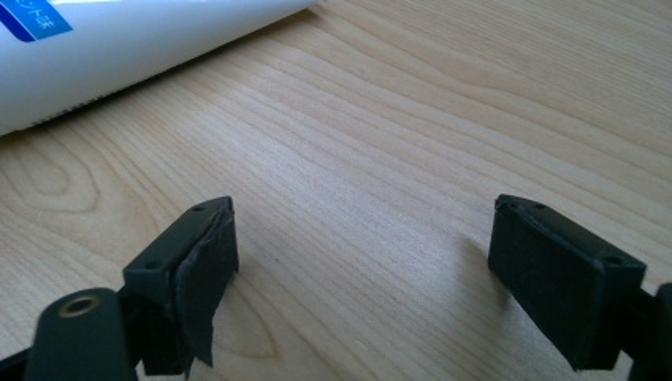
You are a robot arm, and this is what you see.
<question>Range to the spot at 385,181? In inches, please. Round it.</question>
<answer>5 in</answer>
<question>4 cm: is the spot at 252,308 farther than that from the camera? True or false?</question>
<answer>true</answer>
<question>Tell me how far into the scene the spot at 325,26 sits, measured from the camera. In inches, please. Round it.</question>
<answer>6 in</answer>
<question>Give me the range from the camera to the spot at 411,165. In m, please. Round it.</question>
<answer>0.12 m</answer>
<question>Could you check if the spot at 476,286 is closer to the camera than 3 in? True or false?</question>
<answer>false</answer>
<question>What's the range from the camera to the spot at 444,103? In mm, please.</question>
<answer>137 mm</answer>
